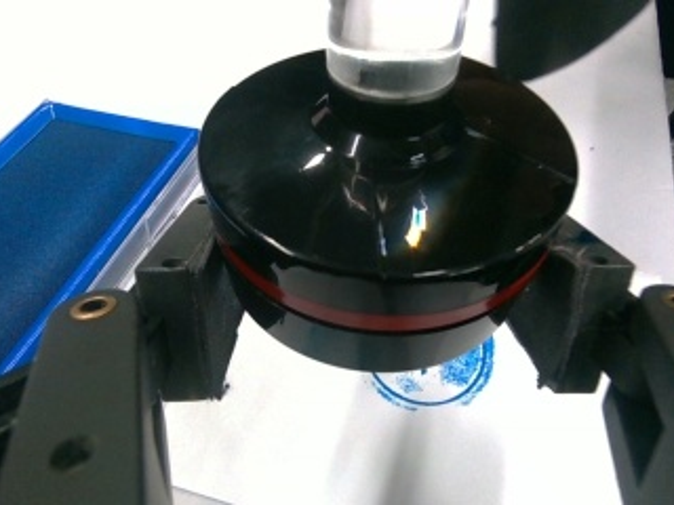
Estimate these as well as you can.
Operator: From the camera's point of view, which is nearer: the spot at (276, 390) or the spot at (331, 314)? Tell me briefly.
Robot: Going with the spot at (331, 314).
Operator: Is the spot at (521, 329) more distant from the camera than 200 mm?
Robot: No
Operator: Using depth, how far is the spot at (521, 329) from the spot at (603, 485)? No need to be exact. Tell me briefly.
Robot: Looks like 69 mm.
